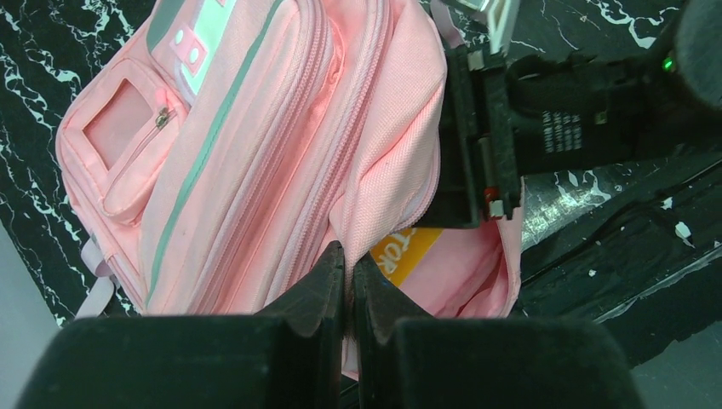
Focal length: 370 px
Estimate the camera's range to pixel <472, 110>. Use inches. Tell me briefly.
About 7.8 inches from the camera.
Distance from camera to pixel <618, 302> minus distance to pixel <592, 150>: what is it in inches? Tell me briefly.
Something like 6.5 inches.
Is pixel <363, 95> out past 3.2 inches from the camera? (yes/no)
yes
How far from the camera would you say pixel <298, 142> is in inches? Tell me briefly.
Looks like 6.1 inches.
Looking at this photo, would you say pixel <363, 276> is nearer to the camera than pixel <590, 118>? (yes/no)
yes
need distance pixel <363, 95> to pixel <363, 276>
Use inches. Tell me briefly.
Roughly 2.7 inches.
